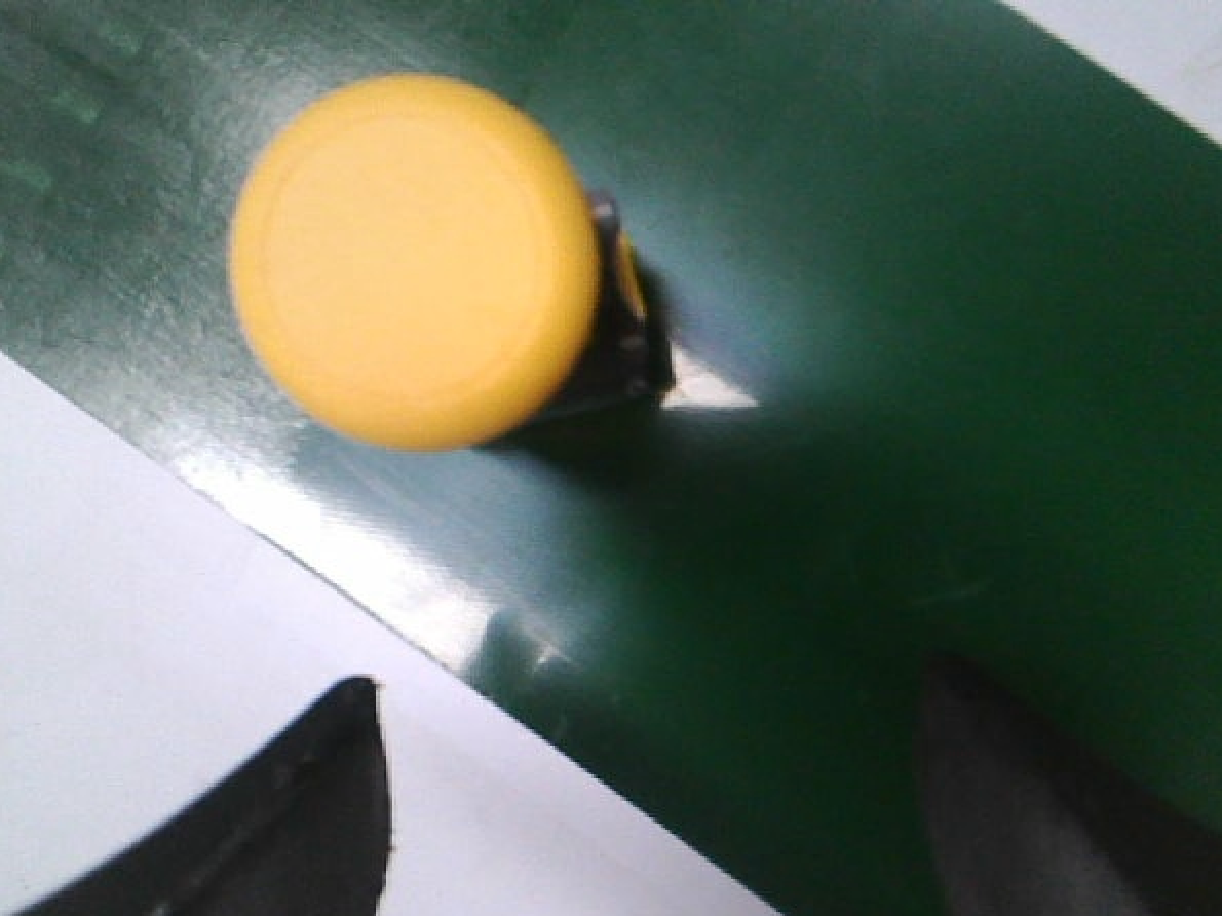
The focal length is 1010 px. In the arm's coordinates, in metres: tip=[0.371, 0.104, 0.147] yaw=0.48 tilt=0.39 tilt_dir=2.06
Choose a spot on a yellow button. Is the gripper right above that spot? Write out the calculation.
Yellow button: pixel (413, 251)
Spot straight below the gripper: (667, 660)
Gap right in the image ≈ -0.022 m
Gap up in the image ≈ 0.052 m
Image right, in the arm's axes = (cos(yaw), sin(yaw)) = (cos(0.48), sin(0.48)) = (0.887, 0.462)
Image up, in the arm's axes = (-sin(yaw), cos(yaw)) = (-0.462, 0.887)
Move = gap right · image right + gap up · image up = -0.022 · (0.887, 0.462) + 0.052 · (-0.462, 0.887) = (-0.044, 0.036) m
New position = tip + move = (0.371, 0.104) + (-0.044, 0.036) = (0.327, 0.140) m
Distance to move = √((-0.044)² + 0.036²) = 0.057 m
Lined up (within 0.02 m)? 0.057 ≥ 0.02, so no
